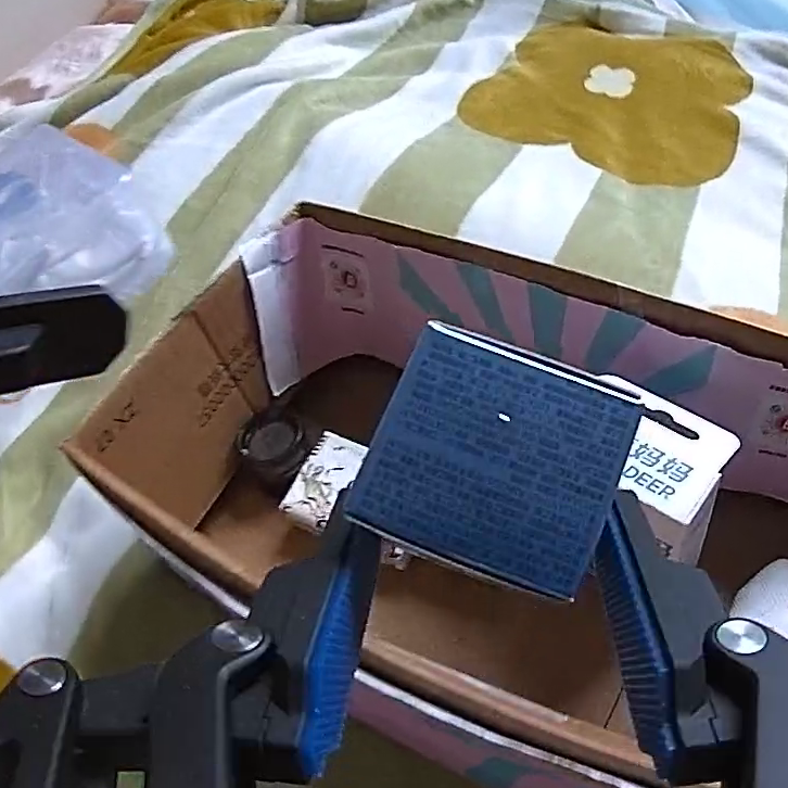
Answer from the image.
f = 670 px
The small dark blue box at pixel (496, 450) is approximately 36 mm in width.
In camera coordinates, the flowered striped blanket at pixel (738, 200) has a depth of 454 mm.
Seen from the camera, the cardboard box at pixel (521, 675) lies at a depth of 254 mm.
